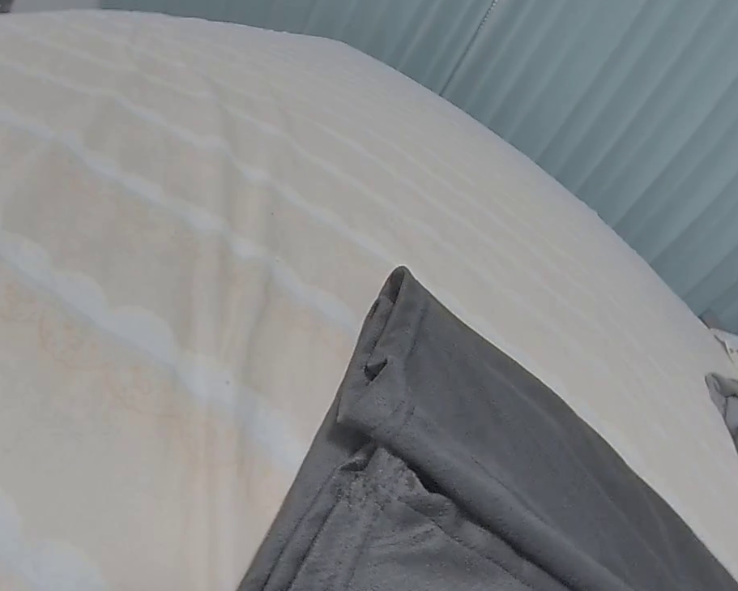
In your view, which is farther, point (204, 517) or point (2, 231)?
point (2, 231)

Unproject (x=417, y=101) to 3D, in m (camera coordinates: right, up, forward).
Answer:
(0.109, 0.397, 0.885)

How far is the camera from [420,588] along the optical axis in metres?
0.11

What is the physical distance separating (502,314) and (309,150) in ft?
0.61

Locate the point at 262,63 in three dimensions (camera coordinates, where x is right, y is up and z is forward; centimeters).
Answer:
(-11.9, 30.4, 52.6)

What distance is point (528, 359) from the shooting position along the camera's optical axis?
0.26m

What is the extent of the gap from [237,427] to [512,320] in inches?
8.70

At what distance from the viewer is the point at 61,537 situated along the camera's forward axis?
0.07 m

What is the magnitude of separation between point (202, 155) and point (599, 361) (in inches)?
13.00

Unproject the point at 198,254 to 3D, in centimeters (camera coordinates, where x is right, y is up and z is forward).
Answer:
(-7.1, 2.0, 17.3)

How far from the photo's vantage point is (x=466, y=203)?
44.0 centimetres

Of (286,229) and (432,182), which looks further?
(432,182)

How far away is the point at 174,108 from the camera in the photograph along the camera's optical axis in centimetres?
28.3

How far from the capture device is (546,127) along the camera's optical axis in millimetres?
1519

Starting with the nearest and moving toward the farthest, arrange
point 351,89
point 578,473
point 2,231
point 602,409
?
point 2,231 → point 578,473 → point 602,409 → point 351,89

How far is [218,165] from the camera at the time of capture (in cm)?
24.2

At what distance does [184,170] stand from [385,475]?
0.620 feet

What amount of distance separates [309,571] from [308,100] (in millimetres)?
458

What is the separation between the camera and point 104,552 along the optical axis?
0.248 ft

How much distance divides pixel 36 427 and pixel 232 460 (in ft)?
0.19

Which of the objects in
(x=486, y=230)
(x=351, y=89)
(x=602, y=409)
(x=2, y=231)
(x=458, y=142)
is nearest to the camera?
(x=2, y=231)

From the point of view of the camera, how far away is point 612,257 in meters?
0.80

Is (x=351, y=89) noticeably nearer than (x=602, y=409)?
No
